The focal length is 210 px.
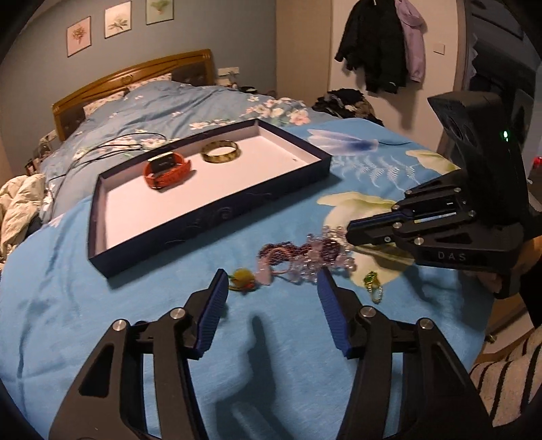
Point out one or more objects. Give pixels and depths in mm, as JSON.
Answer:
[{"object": "yellow pendant", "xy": [242, 276], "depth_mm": 151}]

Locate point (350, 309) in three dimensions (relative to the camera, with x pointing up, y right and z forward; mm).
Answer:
(-39, 33, 78)

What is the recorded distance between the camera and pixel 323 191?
0.248 meters

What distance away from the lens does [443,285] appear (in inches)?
5.66

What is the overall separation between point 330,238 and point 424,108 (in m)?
1.574

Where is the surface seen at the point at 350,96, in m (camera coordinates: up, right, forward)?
(1.015, 0.645, 1.419)

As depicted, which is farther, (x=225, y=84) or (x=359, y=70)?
(x=225, y=84)

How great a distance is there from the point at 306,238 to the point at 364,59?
1619 millimetres

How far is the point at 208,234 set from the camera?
198mm

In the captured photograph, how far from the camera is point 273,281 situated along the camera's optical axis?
16.2 cm

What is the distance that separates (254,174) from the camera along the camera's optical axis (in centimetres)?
27.4

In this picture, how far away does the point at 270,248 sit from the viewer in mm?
185

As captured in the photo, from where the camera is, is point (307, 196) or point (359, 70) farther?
point (359, 70)

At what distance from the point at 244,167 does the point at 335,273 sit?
0.631ft

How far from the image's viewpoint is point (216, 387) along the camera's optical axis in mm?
98

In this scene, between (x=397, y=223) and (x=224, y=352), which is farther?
(x=397, y=223)

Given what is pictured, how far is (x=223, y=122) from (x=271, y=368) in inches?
34.37

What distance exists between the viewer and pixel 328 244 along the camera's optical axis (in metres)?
0.184
